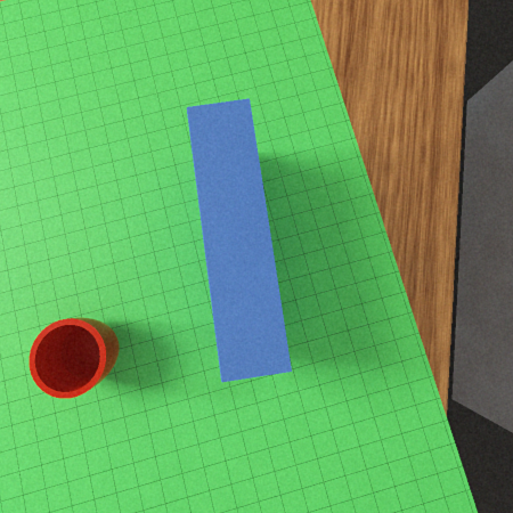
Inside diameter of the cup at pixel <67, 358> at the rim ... 4.1 centimeters
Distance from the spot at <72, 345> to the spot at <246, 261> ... 16.6 centimeters
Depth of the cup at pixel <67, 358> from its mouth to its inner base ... 4.2 centimeters
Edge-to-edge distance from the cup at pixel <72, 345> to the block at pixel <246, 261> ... 7.5 centimeters
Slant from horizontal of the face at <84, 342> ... 0 degrees
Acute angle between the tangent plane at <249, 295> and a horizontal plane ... 0 degrees
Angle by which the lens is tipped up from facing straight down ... 5 degrees
